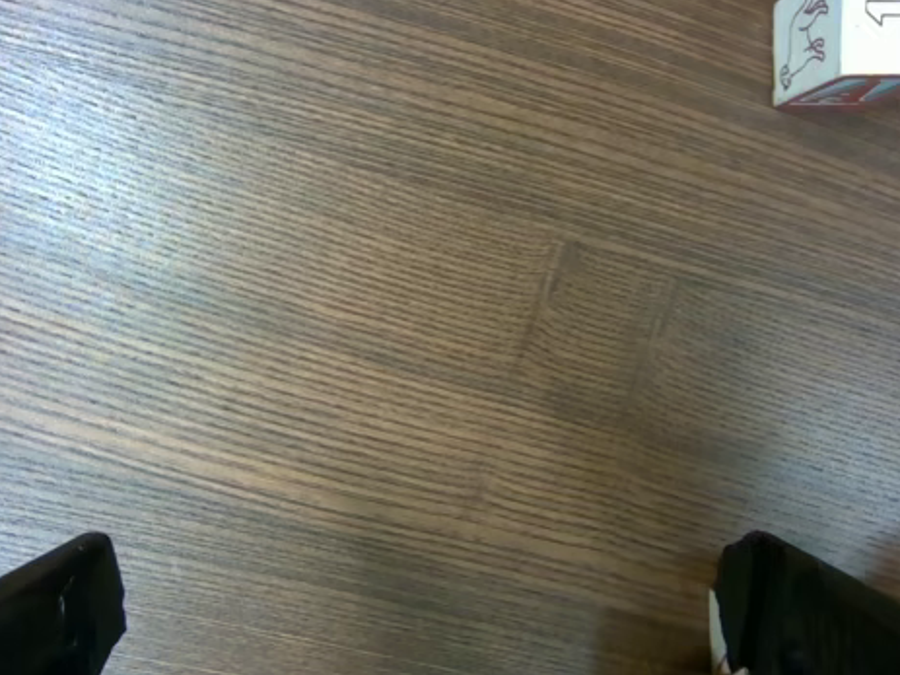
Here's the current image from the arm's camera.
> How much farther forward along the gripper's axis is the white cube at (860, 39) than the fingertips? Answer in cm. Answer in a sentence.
Counting only the direction the gripper points, the white cube at (860, 39) is ahead of the jaw tips by 10.8 centimeters.
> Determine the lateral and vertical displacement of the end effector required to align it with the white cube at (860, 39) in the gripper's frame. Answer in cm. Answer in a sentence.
The alignment correction needed for the white cube at (860, 39) in gripper coordinates is 11.0 centimeters right and 7.2 centimeters up.
